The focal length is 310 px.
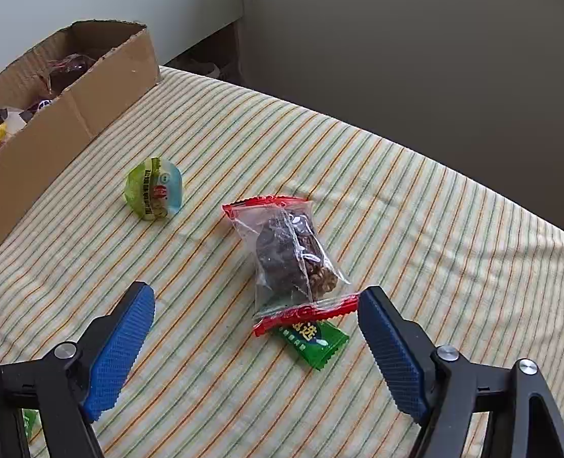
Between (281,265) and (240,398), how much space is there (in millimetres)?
72

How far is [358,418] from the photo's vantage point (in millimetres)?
137

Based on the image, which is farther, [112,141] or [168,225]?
[112,141]

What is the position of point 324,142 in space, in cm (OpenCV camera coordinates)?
(3.3, -6.4, 22.7)

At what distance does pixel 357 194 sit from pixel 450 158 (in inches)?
22.17

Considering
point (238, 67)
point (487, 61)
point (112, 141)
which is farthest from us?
point (238, 67)

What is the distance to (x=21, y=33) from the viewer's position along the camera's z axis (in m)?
0.25

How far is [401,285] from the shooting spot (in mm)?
174

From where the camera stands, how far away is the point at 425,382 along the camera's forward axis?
0.07m

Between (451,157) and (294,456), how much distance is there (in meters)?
0.69

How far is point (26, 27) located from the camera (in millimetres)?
249

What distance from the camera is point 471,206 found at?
7.86 inches

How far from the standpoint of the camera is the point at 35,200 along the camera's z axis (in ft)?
0.65

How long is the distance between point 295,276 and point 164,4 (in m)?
0.56

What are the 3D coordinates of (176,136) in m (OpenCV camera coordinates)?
(-0.083, -0.073, 0.231)

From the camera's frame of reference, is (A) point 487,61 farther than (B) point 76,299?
Yes

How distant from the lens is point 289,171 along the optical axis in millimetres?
214

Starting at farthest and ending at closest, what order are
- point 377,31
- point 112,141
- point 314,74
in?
point 314,74
point 377,31
point 112,141

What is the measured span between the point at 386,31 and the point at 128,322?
0.63m

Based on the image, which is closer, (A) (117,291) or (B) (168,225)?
(A) (117,291)

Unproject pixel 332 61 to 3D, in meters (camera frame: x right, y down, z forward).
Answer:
(0.120, -0.367, 0.620)

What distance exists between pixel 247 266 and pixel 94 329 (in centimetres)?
10.9

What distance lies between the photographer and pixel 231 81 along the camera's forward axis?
781mm
